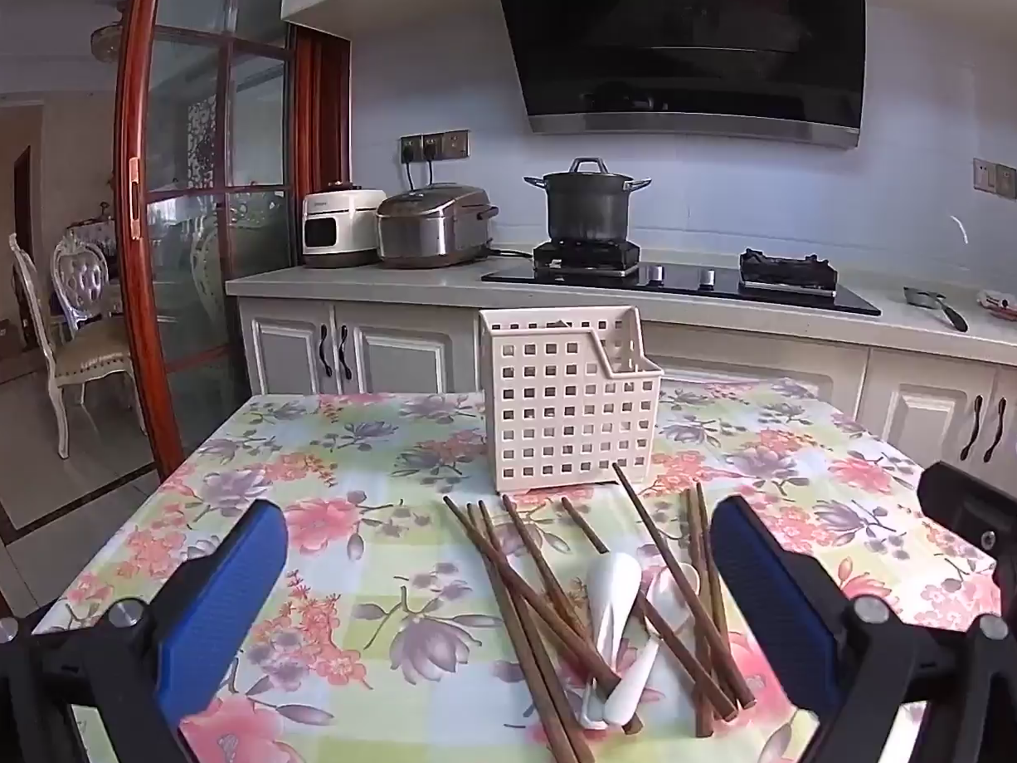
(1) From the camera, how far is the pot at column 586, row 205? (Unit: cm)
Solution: 107.5 centimeters.
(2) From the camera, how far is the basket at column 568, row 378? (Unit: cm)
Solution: 41.0 centimeters.
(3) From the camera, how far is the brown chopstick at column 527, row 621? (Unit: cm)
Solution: 28.6 centimeters.
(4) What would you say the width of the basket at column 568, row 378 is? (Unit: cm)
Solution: 14.8 centimeters.
